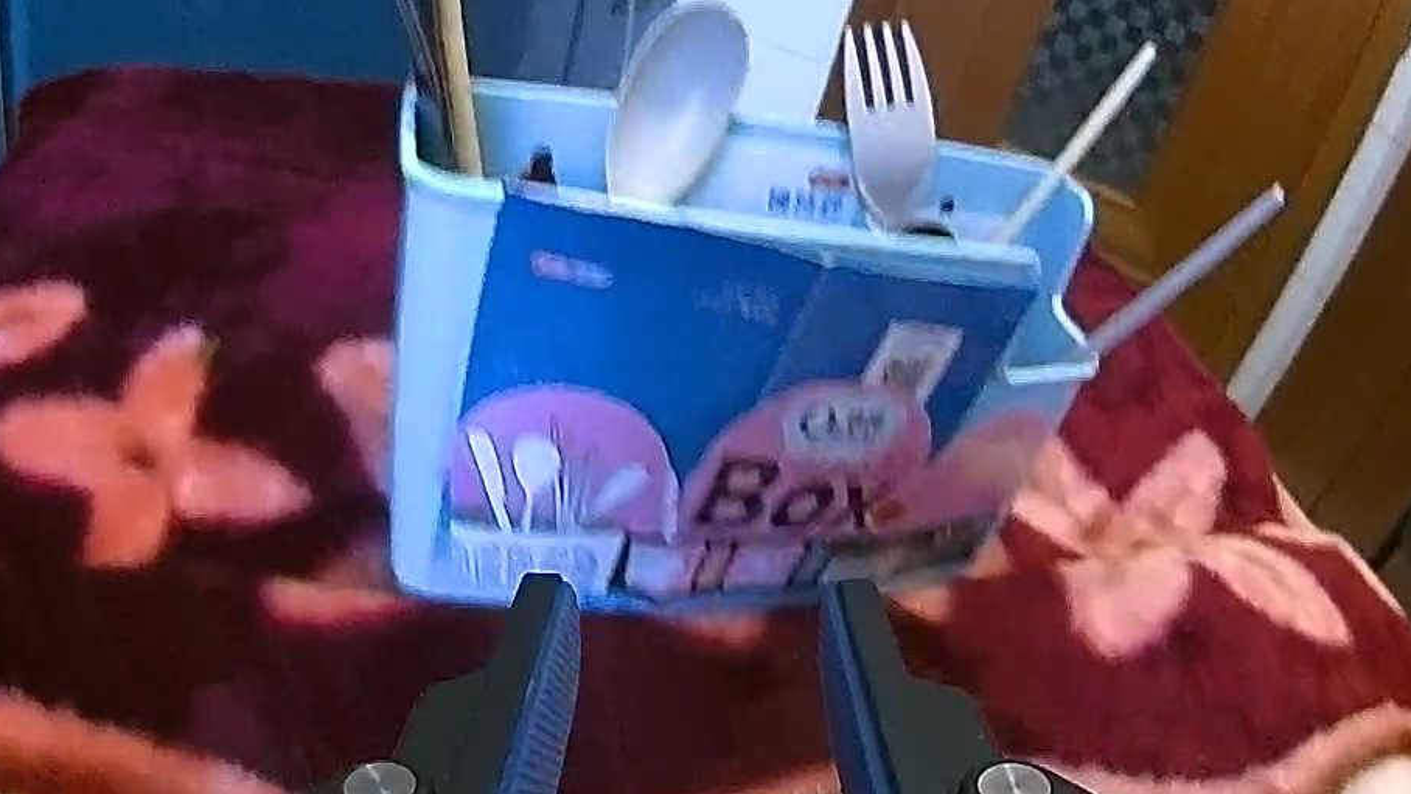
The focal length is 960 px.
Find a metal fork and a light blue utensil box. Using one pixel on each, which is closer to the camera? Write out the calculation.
Metal fork: pixel (888, 101), depth ≈ 25.4 cm
Light blue utensil box: pixel (499, 487), depth ≈ 21.8 cm
Compare the depths: 21.8 < 25.4
Closer: light blue utensil box
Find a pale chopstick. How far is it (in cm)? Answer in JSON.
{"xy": [1113, 101], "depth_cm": 26.9}
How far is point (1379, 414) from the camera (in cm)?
110.1
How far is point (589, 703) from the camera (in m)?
0.224
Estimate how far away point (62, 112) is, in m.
0.383
